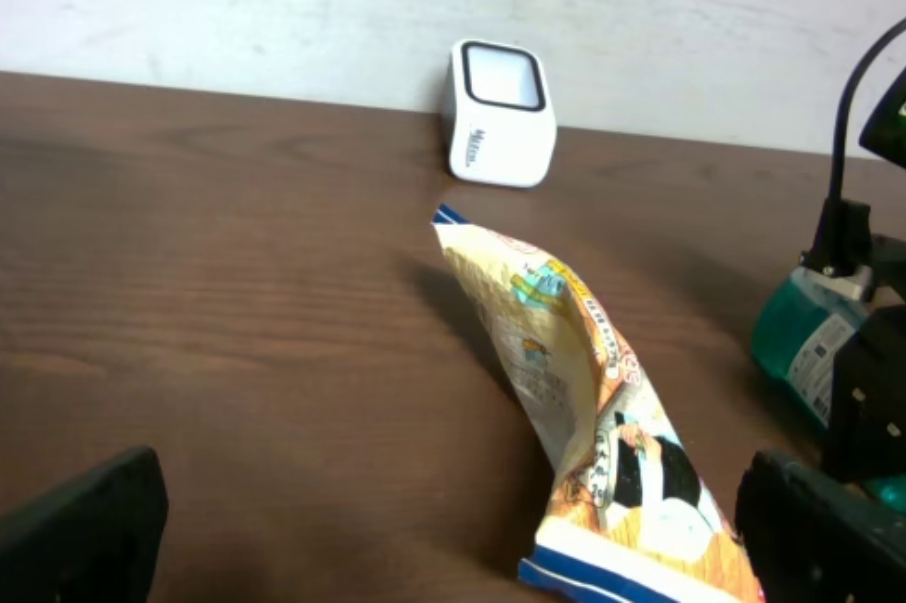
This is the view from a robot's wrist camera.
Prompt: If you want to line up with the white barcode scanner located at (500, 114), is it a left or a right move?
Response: Right

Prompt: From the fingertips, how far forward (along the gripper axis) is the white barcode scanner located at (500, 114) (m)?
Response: 0.43 meters

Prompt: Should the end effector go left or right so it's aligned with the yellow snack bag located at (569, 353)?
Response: Right

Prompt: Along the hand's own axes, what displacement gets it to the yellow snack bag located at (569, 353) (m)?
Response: Right 0.05 meters, then down 0.08 meters, then forward 0.15 meters

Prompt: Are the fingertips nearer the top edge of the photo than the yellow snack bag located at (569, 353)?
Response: No

